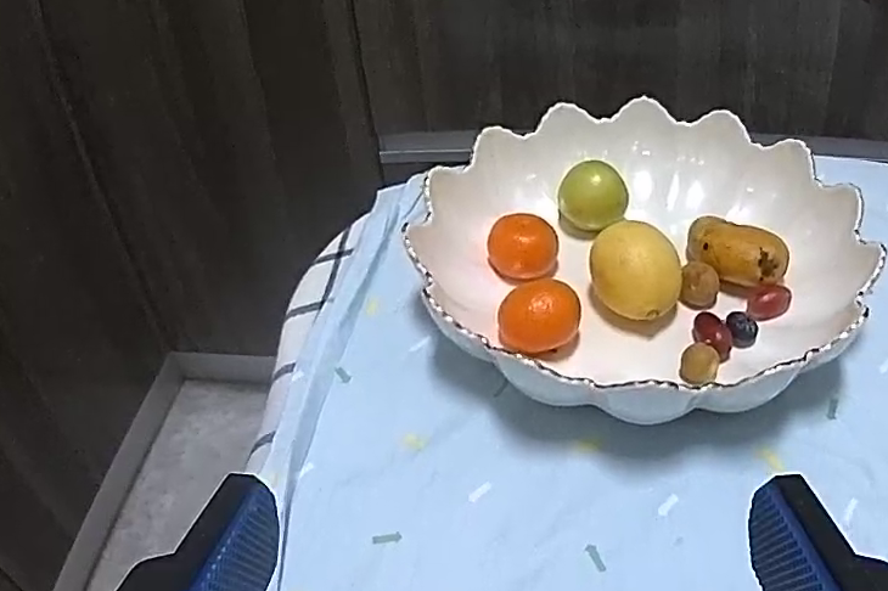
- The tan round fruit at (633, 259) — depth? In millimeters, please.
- ~427 mm
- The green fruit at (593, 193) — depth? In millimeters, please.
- ~497 mm
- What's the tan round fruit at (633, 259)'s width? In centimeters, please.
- ~5.4 cm
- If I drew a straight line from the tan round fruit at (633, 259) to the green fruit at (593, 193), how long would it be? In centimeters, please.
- ~8.6 cm
